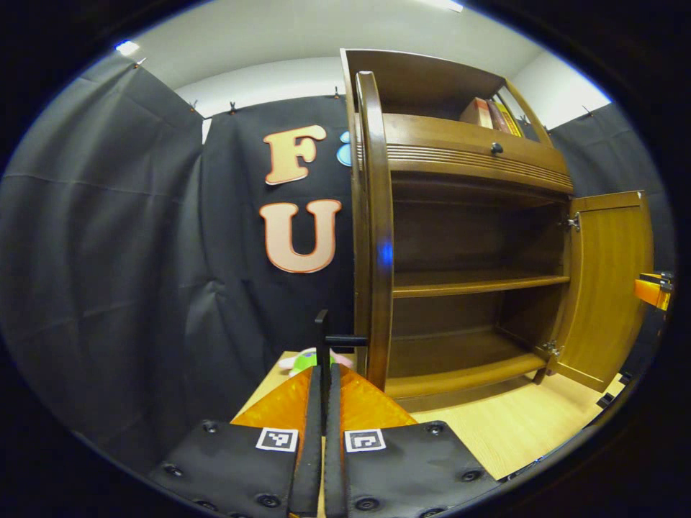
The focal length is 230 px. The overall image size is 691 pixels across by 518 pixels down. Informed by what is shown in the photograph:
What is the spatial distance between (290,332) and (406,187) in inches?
35.58

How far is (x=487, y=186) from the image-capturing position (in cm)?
39.7

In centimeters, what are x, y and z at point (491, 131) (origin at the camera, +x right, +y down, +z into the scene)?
(35.1, -33.6, 37.7)

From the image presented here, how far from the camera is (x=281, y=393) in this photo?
0.302 ft

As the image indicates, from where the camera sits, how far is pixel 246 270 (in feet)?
3.225

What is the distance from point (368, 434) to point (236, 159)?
3.982 feet

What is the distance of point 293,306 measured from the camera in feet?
3.311

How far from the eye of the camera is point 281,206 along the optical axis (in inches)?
37.04

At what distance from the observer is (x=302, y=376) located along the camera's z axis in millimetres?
114

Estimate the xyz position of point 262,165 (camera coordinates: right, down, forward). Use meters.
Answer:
(-0.379, -0.497, 0.943)

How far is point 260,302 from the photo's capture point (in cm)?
100.9

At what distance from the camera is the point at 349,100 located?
42.7 cm

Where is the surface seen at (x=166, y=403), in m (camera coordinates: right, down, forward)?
(-0.637, 0.604, 0.479)

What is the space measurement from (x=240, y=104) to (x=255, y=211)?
0.875 metres

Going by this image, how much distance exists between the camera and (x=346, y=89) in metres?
0.433

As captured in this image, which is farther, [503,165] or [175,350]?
[175,350]

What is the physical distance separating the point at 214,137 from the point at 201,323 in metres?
1.051

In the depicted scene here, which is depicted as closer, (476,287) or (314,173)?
(476,287)

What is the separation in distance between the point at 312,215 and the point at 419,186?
23.18 inches

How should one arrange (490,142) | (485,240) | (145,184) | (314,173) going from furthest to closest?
1. (314,173)
2. (485,240)
3. (145,184)
4. (490,142)

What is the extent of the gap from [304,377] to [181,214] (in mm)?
932

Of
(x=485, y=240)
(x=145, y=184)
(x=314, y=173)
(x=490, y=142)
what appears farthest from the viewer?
(x=314, y=173)

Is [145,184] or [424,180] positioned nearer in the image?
[424,180]
